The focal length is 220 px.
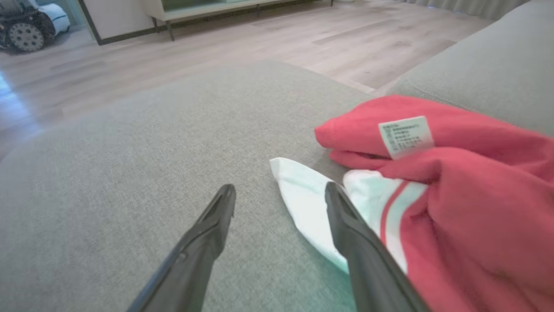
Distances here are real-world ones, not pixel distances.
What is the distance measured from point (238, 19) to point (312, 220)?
2.477m

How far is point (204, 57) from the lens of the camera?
1489 millimetres

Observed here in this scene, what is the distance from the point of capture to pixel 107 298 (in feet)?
0.422

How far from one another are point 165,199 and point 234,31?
80.18 inches

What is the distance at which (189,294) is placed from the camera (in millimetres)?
58

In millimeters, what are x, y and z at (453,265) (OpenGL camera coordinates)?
(88, -54, -104)

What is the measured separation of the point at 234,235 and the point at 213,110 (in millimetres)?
179

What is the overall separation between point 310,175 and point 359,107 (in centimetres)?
7.0

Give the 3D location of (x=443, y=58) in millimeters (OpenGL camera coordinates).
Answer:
(360, 211, -485)

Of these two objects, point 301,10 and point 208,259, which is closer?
point 208,259

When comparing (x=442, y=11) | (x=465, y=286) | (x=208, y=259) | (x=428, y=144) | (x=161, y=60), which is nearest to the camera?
(x=208, y=259)

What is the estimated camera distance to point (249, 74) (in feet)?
1.234

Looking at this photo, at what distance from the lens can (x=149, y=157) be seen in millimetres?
220

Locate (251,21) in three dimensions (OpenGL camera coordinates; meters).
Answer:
(-0.239, 1.235, -2.139)

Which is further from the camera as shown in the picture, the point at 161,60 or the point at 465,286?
the point at 161,60

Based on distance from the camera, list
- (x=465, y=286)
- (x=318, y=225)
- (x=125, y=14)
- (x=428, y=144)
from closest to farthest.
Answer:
(x=465, y=286) < (x=428, y=144) < (x=318, y=225) < (x=125, y=14)

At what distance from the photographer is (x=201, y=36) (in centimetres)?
183.9

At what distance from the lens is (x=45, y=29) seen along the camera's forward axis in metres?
1.781

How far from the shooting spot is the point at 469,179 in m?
0.096

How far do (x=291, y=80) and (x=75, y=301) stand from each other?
13.51 inches

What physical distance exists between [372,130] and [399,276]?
11.0 cm

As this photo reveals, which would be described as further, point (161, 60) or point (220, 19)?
point (220, 19)

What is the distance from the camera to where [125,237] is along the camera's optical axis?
0.515 feet
